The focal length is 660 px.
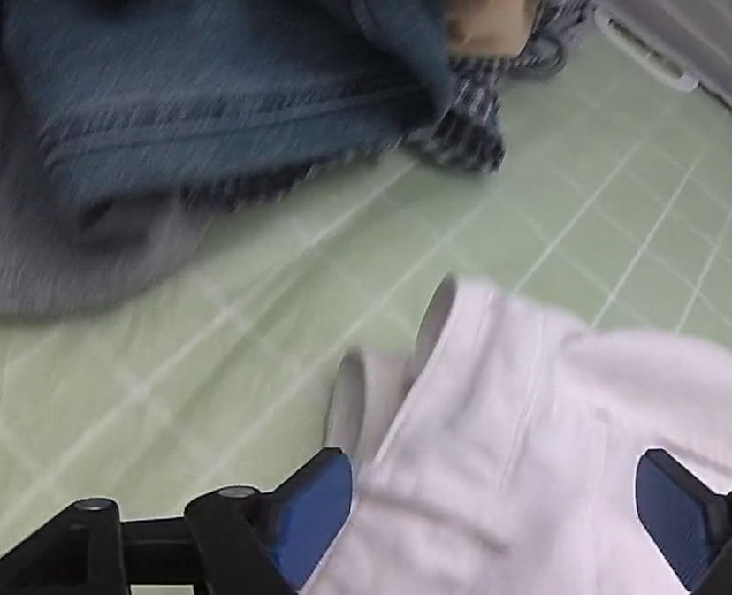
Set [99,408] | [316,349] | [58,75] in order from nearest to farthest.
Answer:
[58,75] → [99,408] → [316,349]

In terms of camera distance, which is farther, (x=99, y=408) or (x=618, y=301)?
(x=618, y=301)

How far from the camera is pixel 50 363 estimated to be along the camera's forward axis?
0.211 m

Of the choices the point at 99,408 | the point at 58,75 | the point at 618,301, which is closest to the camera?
the point at 58,75

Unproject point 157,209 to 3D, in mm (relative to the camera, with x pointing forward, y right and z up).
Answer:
(224, -74, 30)

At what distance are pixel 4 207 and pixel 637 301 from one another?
0.287 m

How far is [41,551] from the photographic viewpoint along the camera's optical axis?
0.085 metres

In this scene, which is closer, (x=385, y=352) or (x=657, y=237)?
(x=385, y=352)

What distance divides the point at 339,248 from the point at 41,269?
4.69 inches

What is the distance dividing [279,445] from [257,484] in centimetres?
1.6

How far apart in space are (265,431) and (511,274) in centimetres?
13.3

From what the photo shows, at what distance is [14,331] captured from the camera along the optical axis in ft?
0.697

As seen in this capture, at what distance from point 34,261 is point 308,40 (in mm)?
133

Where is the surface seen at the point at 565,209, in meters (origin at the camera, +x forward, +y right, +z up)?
(0.322, 0.100, 0.045)

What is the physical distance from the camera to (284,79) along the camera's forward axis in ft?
0.779

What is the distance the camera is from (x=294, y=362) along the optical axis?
0.781ft

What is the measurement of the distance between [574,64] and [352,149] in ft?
0.707

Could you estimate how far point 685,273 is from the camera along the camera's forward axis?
325 millimetres

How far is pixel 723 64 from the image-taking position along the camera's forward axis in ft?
1.398

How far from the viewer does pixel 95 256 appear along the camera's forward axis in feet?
0.735

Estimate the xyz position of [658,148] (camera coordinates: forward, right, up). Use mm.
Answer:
(379, 181, 95)

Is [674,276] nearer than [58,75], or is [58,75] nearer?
[58,75]

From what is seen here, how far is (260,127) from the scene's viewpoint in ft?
0.739
